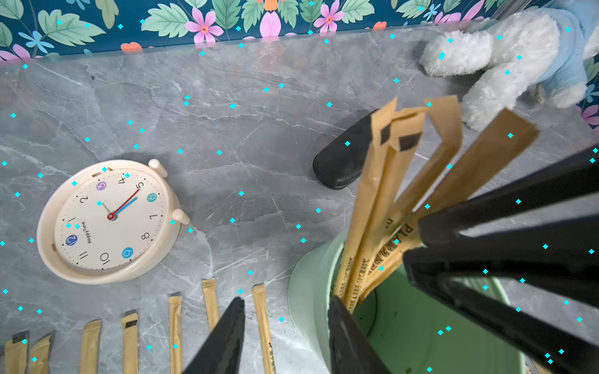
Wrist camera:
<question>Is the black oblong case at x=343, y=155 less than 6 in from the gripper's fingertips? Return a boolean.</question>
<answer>false</answer>
